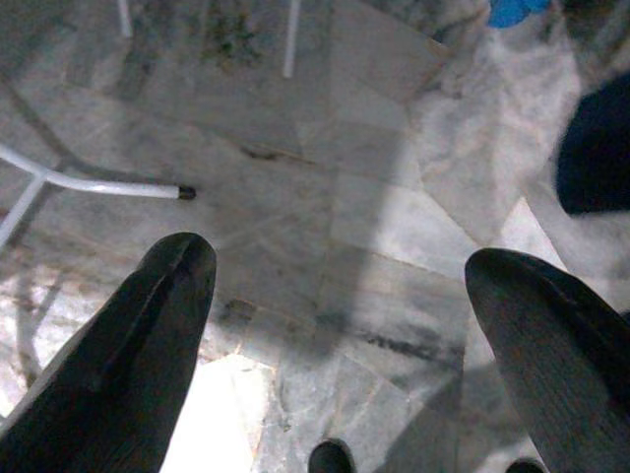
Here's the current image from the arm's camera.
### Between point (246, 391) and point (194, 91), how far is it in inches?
Approx. 26.0 inches

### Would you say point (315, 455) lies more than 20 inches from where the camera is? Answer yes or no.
Yes

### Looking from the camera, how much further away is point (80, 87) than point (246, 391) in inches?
Approx. 9.2 inches

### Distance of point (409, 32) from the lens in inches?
Approx. 37.6 inches

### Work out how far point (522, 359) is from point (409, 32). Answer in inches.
Approx. 40.8 inches

